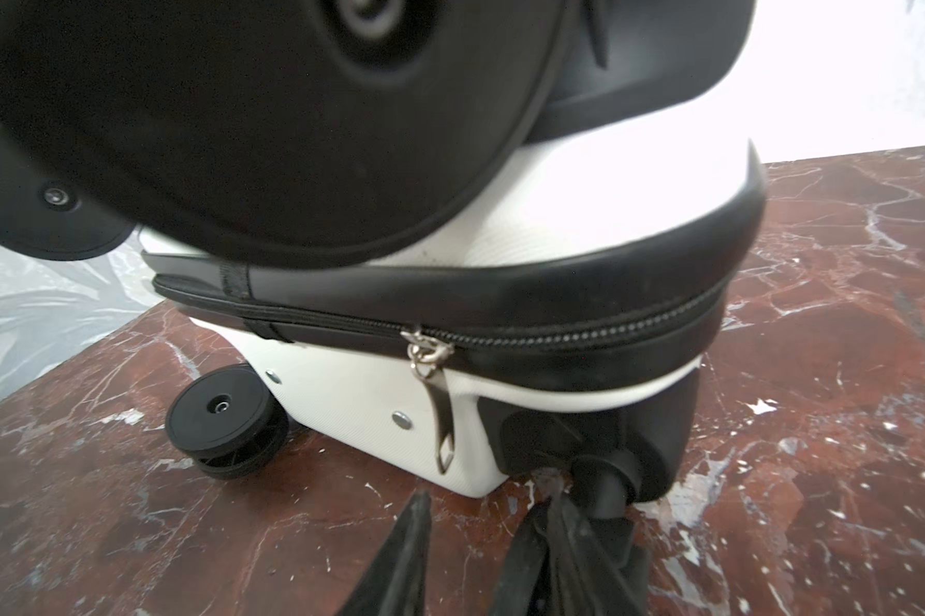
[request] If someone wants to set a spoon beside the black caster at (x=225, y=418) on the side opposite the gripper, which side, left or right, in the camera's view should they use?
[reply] left
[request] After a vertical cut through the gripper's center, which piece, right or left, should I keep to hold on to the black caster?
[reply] left
